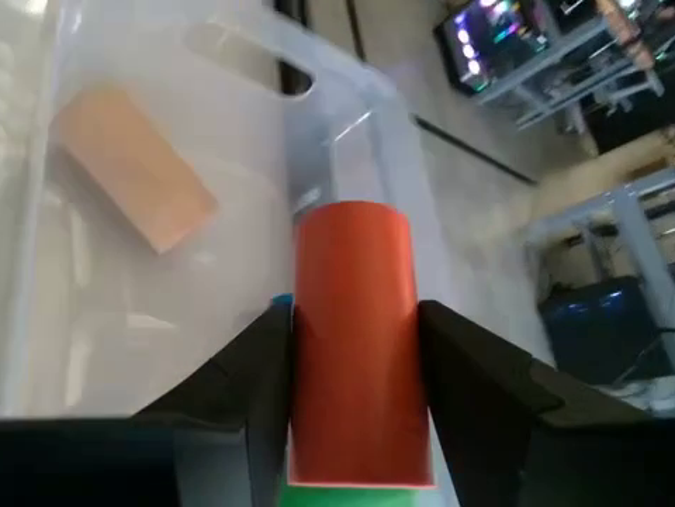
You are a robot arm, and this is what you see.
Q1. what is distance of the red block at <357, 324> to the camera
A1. 0.093 m.

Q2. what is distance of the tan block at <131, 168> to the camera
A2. 0.161 m.

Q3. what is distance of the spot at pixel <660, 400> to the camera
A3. 2.373 m.

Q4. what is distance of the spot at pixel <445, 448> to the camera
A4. 0.090 m.

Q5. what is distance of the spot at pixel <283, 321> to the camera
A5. 0.093 m.

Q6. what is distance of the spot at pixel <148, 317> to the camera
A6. 0.176 m.

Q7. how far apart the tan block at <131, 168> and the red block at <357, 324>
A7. 0.113 m.

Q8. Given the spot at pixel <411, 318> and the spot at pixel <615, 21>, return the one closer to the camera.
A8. The spot at pixel <411, 318>.

